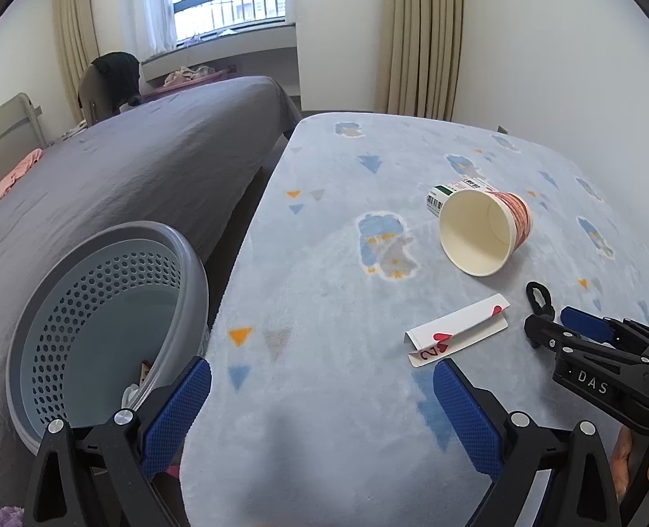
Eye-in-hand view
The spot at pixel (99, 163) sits 0.421 m from the camera.
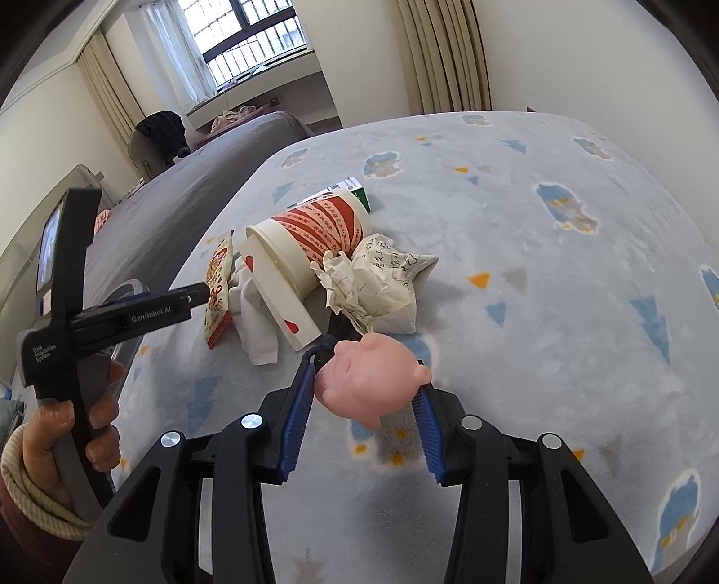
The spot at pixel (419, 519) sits 0.104 m from the camera.
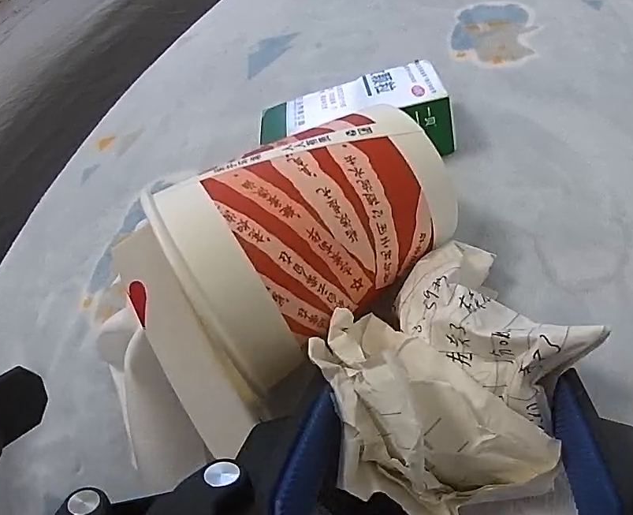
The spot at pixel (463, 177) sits 0.186 m from the camera.
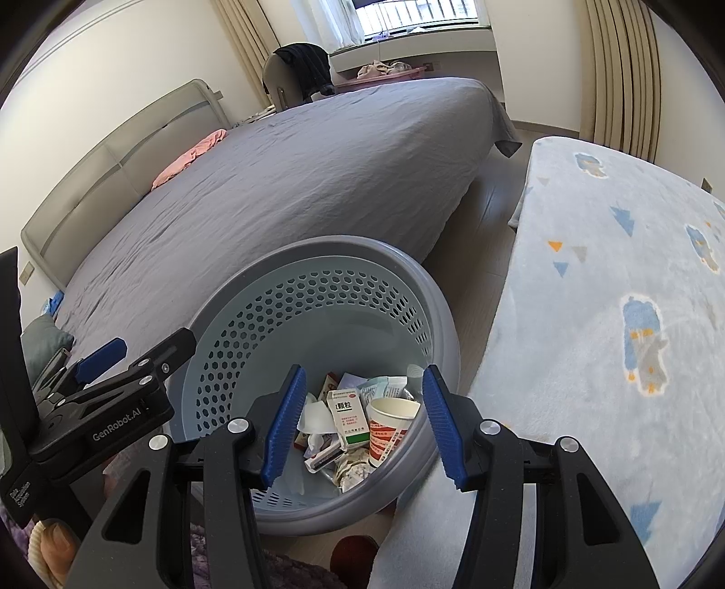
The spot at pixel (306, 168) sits 0.403 m from the camera.
